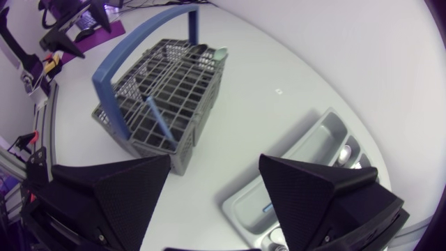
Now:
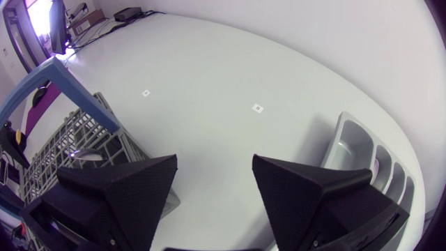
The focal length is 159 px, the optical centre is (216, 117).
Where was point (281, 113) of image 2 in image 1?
[291, 98]
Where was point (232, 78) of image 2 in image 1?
[265, 70]
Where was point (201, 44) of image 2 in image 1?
[246, 42]
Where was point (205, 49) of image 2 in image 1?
[249, 46]
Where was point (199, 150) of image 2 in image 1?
[239, 101]
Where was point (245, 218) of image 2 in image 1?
[261, 146]
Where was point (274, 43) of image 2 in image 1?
[296, 58]
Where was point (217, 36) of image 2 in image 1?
[258, 40]
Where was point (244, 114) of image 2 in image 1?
[269, 91]
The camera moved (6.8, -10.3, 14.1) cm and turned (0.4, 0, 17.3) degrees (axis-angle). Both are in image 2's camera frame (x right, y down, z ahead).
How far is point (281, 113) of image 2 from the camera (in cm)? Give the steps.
In image 1: (291, 98)
Lens distortion: too large to triangulate
Estimated depth ≈ 27.2 cm
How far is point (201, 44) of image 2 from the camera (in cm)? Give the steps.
In image 1: (246, 42)
Lens distortion: too large to triangulate
Estimated depth ≈ 42.0 cm
